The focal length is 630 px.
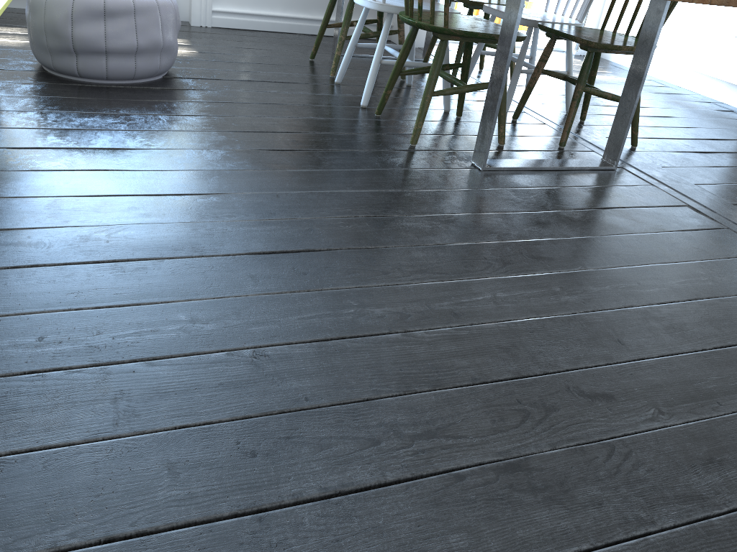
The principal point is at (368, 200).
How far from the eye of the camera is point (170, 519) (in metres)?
0.84

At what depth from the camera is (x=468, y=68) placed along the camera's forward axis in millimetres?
2704

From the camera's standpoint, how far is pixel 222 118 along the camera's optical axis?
238 centimetres

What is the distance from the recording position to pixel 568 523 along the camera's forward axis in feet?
3.05

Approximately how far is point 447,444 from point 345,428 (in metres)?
0.17

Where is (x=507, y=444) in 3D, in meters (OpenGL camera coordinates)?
(0.23, -0.41, -1.06)

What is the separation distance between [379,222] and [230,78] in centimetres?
146

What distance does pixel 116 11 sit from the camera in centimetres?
246

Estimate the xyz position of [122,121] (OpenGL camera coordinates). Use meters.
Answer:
(-0.85, 0.27, -2.20)

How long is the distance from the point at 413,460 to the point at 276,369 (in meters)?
0.30

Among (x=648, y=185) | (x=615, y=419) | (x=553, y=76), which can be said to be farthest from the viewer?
(x=553, y=76)

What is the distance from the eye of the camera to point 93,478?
0.89m

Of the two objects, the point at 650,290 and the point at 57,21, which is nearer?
the point at 650,290

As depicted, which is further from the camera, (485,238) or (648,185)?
(648,185)

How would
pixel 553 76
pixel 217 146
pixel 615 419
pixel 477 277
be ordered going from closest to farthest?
pixel 615 419 → pixel 477 277 → pixel 217 146 → pixel 553 76

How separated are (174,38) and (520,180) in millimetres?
1572

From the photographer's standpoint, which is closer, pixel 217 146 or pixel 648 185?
pixel 217 146

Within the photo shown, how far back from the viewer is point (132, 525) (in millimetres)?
830

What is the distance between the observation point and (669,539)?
929mm

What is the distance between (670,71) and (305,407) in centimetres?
420

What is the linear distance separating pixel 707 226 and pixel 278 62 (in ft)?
7.12

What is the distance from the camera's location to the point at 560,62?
457 centimetres

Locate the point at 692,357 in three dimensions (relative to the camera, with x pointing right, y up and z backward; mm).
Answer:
(700, -340, -1369)
